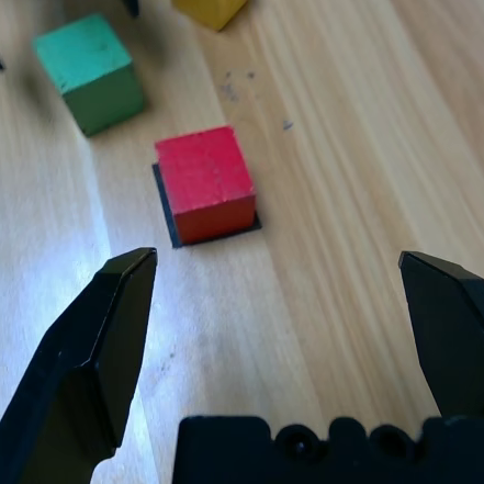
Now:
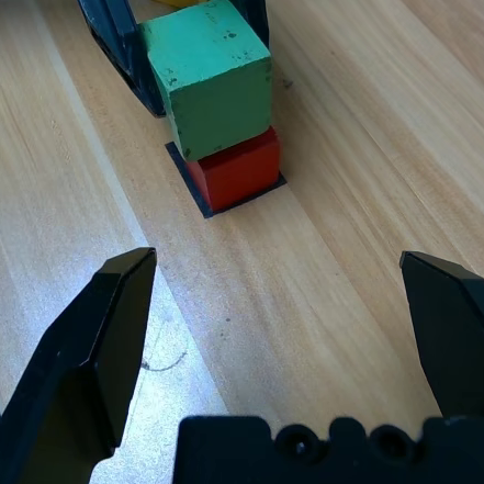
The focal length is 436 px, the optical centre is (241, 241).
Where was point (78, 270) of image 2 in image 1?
[39, 274]
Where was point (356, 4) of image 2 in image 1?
[375, 54]
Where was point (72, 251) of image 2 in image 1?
[39, 255]
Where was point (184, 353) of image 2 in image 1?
hidden
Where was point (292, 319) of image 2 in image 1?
[233, 368]
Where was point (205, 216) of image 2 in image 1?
[174, 247]
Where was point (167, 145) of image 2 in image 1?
[153, 165]
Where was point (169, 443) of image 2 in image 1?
hidden
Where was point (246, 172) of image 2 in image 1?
[218, 216]
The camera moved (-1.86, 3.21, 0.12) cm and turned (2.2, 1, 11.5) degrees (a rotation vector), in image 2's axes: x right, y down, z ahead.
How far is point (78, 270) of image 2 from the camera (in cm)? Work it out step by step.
In image 1: (39, 274)
Lens distortion: small
Without the rotation = (39, 274) rotated by (-2.2, -1, -11.5) degrees = (41, 332)
Disparity in y = 332 - 270 = 62 px
Pixels from centre = 332 - 241 = 91 px
Depth = (focal length * move down - pixels from centre * move ahead) / disparity = (436 * 3.21 - 91 * 0.12) / 62 = (1399.56 - 10.92) / 62 = 1388.64 / 62 = 22.4 cm
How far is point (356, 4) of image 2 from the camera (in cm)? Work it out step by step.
In image 1: (375, 54)
Lens distortion: small
Without the rotation = (375, 54) rotated by (-2.2, -1, -11.5) degrees = (327, 53)
Disparity in y = 53 - 4 = 49 px
Pixels from centre = 53 - 241 = -188 px
Depth = (focal length * move down - pixels from centre * move ahead) / disparity = (436 * 3.21 - (-188) * 0.12) / 49 = (1399.56 - (-22.56)) / 49 = 1422.12 / 49 = 29.0 cm
